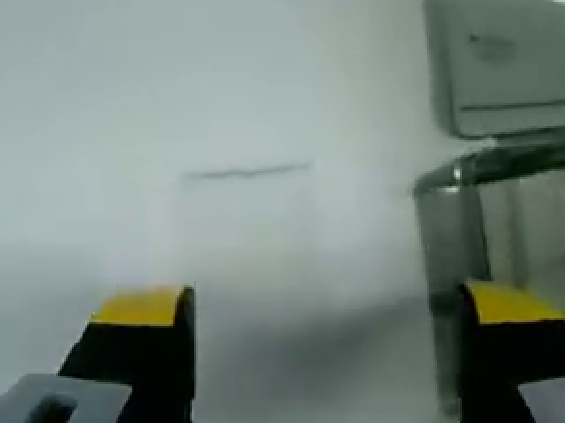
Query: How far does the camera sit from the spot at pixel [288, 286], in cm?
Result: It's about 16.0 cm away.
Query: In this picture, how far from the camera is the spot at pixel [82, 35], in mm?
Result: Its depth is about 152 mm.
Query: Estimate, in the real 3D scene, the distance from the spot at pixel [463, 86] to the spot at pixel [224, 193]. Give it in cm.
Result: That's roughly 9.7 cm.
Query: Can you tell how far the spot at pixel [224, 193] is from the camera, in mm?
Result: The camera is 159 mm from the spot at pixel [224, 193].
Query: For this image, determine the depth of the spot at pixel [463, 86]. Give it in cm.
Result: About 13.0 cm from the camera.
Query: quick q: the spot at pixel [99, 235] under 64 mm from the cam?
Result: No.
